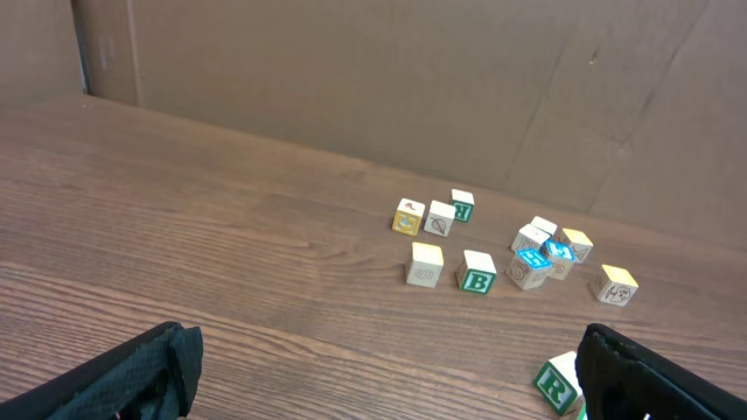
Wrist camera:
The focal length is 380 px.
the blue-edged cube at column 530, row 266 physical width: 4.3cm.
